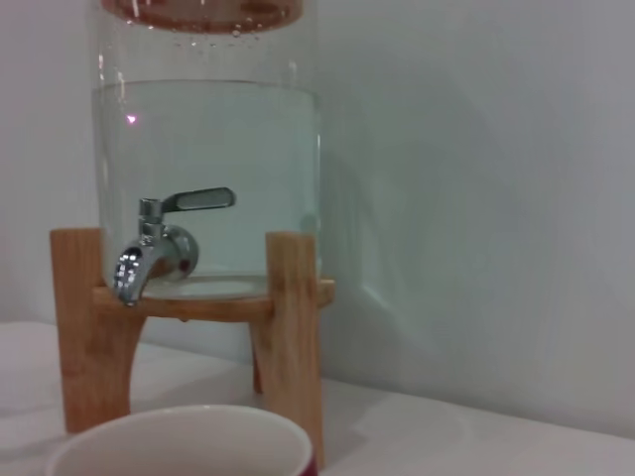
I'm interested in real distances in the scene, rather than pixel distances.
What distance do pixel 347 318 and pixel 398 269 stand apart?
0.226 ft

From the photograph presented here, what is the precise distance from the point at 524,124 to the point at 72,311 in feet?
1.115

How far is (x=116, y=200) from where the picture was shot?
37.5 centimetres

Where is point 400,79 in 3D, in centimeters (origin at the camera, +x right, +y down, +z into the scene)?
(6.0, -12.7, 47.6)

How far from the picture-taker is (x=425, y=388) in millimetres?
493

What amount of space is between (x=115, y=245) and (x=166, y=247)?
0.060 metres

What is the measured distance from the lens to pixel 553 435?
42.0 centimetres

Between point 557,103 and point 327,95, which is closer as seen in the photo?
point 557,103

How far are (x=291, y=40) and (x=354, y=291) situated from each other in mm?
224

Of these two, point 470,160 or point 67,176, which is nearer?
point 470,160

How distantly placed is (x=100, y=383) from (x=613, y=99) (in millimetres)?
396

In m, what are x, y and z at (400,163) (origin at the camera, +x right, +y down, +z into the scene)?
(0.061, -0.063, 0.483)

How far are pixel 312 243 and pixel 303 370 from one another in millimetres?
75

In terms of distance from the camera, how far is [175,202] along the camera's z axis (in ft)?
1.073

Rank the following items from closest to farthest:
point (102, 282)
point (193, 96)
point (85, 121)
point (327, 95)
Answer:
point (193, 96), point (102, 282), point (327, 95), point (85, 121)

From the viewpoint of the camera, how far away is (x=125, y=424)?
21.5cm

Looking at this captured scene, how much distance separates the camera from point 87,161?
2.282 ft

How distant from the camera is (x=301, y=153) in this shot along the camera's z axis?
1.262 ft

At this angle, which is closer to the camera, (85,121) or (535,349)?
(535,349)

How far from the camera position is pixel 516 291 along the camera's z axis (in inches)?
17.55

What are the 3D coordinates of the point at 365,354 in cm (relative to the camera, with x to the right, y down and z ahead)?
(3.5, 9.9, 52.2)

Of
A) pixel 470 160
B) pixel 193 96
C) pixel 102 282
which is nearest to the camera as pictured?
pixel 193 96

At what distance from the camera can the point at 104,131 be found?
1.224ft
